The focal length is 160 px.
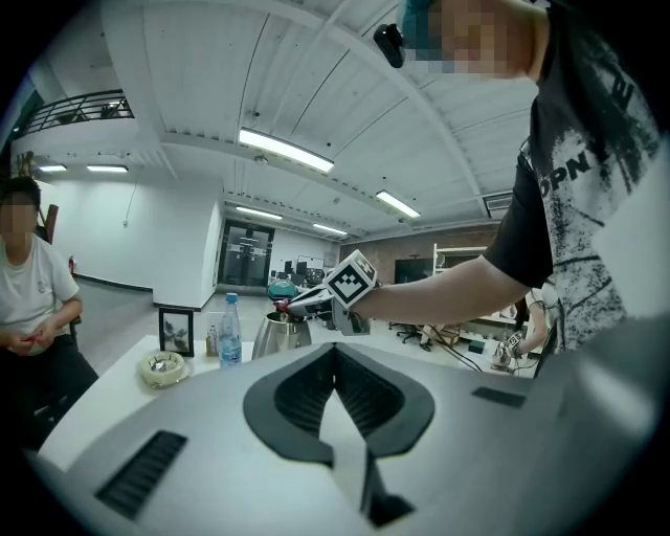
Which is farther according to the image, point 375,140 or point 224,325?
point 375,140

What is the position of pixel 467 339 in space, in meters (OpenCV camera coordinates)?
(2.700, 1.478, 2.475)

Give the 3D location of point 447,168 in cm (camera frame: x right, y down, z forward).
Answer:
(176.9, -154.7, 191.6)

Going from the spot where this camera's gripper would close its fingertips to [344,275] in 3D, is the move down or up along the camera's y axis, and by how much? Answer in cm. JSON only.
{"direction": "up", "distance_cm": 3.8}

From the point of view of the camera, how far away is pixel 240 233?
442.4 cm

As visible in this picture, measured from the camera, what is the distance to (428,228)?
12.696 ft

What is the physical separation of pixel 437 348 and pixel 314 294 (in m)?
3.02

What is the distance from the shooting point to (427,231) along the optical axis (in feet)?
12.78

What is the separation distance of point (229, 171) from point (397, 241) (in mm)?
4618

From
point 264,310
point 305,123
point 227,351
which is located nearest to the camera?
point 227,351

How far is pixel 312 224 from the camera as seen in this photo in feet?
15.22

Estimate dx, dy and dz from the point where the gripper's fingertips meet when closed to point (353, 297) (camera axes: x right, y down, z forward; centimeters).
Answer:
(2.5, 0.0, 16.0)

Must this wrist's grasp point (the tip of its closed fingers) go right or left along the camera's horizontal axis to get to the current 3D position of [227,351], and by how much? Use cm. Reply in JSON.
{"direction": "left", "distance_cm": 29.2}

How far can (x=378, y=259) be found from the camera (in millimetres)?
4953

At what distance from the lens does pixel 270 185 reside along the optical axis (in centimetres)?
312.2

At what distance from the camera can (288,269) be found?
429.5 centimetres

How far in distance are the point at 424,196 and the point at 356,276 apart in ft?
11.56

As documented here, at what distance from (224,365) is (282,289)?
0.28m

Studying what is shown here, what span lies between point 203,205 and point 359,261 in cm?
381.0

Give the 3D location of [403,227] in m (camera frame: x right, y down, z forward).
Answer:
(2.061, -1.168, 4.399)

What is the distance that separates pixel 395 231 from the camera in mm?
4551

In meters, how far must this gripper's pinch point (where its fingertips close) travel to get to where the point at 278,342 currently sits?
0.25

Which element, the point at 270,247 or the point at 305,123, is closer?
the point at 305,123

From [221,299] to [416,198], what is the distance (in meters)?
5.49

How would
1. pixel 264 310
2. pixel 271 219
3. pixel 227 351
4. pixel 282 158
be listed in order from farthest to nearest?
pixel 271 219 → pixel 264 310 → pixel 282 158 → pixel 227 351

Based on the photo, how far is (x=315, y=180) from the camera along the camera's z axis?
2.59m

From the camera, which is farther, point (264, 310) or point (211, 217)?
point (264, 310)
